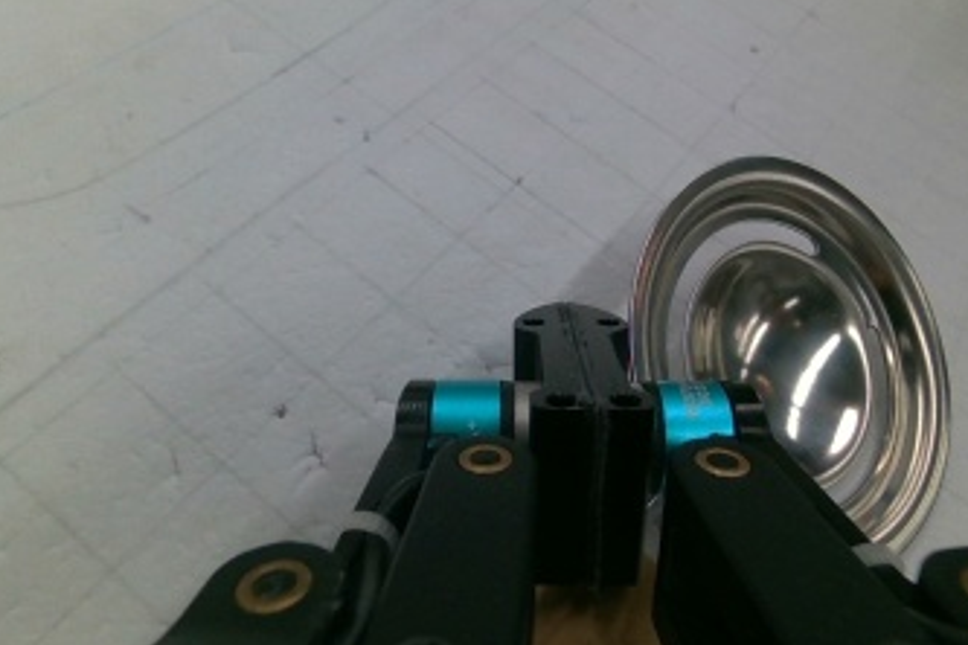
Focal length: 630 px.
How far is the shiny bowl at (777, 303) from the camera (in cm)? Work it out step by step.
True span ≈ 5.8 cm
Opposite edges: (655, 224), (945, 423)
Apparent span = √((945 − 655)² + (423 − 224)²) = 352 px
Depth = focal length × true span ÷ apparent span = 630 × 5.8 ÷ 352 = 10.4 cm
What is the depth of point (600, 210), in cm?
13.5
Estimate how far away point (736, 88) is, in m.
0.164
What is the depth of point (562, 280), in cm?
12.5
